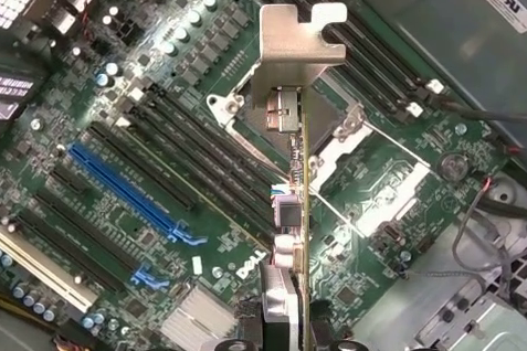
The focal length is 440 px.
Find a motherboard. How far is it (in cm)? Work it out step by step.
Position in the image: (118, 209)
Endpoints: (68, 39), (379, 297)
Apparent size = sqrt((379 - 68)**2 + (297 - 39)**2) = 404 px
Real size ~ 29.0 cm
Distance from the camera = focal length * real size / apparent size = 440 * 29.0 / 404 = 31.6 cm
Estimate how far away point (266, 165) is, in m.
0.29
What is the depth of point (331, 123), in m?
0.31
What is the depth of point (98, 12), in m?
0.29
